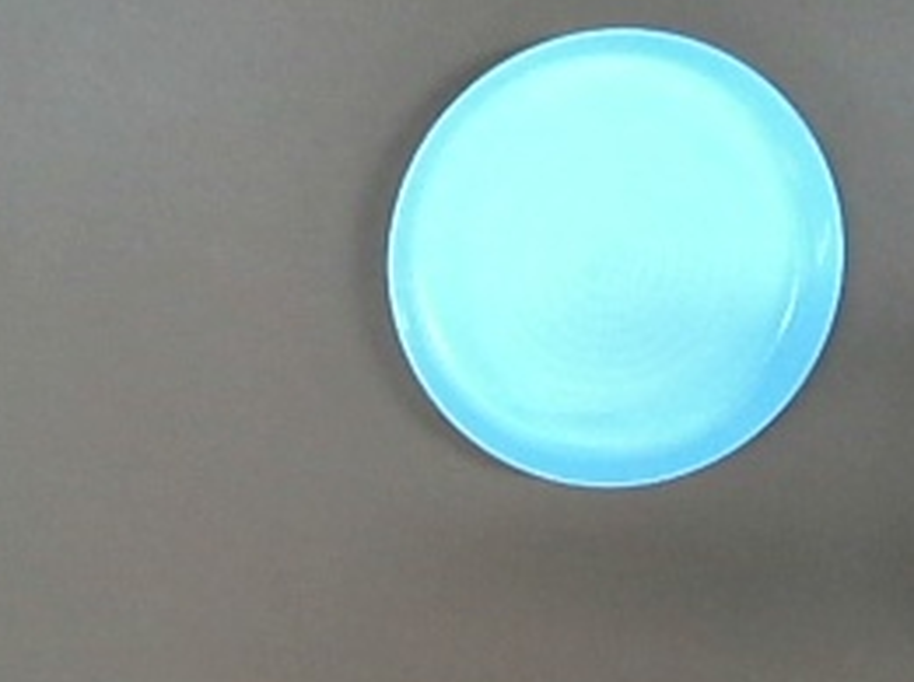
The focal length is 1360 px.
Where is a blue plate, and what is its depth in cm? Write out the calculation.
Location: (621, 211)
Opposite edges: (616, 29), (616, 484)
Size in the image = 484 − 29 = 455 px
True size ≈ 18.4 cm
Distance from the camera = focal length × true size ÷ size in the image = 1360 × 18.4 ÷ 455 = 55.0 cm
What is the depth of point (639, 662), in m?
0.606
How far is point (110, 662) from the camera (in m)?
0.602
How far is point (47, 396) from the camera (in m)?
0.576
